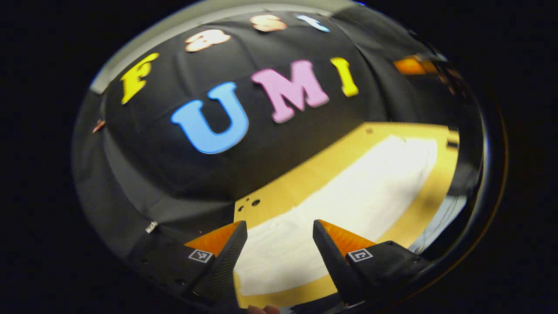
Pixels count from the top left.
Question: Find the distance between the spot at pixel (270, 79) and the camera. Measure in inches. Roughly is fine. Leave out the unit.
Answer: 21

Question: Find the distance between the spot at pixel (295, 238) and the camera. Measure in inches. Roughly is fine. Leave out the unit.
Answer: 15

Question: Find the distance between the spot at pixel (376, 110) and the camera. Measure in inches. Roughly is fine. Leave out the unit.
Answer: 34

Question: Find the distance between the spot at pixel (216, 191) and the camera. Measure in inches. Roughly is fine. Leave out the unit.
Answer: 27

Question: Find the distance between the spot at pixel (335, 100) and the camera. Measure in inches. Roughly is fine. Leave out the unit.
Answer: 27

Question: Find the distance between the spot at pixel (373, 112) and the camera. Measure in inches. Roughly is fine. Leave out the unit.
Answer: 34

